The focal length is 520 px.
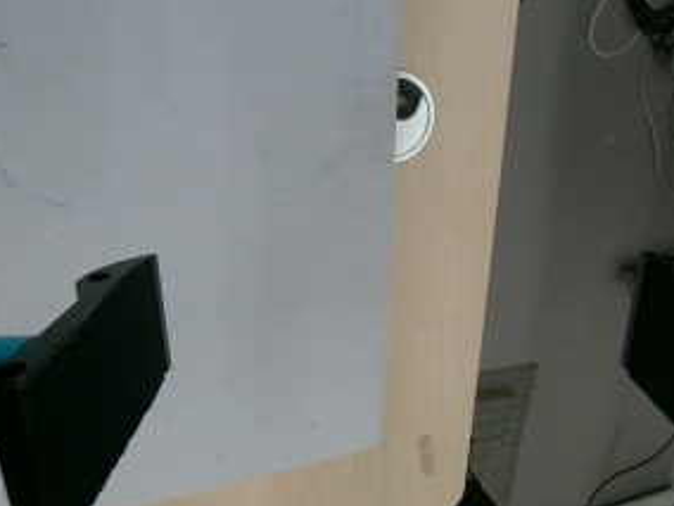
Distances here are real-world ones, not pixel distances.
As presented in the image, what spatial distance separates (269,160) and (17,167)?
12.0cm

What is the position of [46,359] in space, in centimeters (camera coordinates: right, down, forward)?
(-3.6, 1.3, 6.3)

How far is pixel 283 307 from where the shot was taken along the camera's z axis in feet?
1.02

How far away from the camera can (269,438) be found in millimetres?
340

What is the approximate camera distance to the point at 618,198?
4.187ft

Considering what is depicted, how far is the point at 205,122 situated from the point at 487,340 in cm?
114.5

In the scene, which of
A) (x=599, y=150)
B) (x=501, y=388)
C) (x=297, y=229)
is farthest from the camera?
(x=501, y=388)

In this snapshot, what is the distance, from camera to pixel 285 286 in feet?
1.01

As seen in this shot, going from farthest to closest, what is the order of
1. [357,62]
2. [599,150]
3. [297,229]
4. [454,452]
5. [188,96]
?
[599,150] > [454,452] > [297,229] > [357,62] > [188,96]

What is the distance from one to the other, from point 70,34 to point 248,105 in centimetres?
8.5

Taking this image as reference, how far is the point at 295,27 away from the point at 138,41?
3.01 inches

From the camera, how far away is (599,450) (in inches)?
62.16

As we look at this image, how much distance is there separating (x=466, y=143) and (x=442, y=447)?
9.81 inches

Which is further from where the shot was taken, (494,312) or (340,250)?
(494,312)

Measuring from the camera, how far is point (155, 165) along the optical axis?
26.0 cm

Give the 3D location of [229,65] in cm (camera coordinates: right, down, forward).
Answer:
(-5.4, -9.4, 25.6)

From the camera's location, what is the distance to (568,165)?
1.19 m

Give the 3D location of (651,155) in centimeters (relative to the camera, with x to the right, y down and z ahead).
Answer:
(78.2, -24.3, 127.0)

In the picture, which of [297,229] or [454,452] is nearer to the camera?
[297,229]

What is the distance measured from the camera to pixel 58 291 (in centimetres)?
26.4

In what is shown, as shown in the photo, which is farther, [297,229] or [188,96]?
[297,229]

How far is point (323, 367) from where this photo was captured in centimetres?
33.6

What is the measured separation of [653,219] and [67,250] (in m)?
1.45
